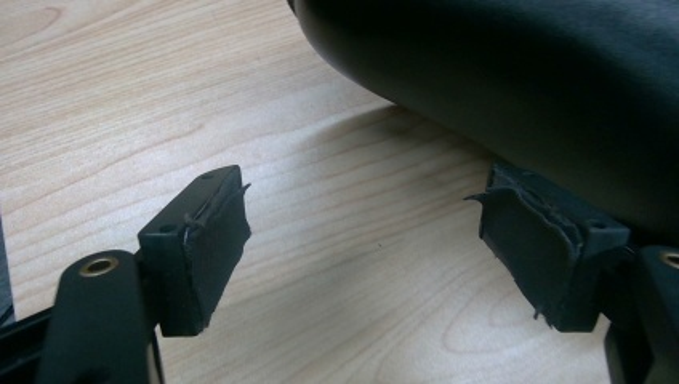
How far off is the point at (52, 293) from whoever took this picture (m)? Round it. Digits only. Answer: 0.14
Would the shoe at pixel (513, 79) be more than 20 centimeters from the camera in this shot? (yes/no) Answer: no
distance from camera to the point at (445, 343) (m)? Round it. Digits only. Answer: 0.14
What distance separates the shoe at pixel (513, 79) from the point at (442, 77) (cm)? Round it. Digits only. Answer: 2
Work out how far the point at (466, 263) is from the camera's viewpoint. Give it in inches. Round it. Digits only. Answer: 6
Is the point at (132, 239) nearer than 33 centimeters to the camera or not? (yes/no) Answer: yes
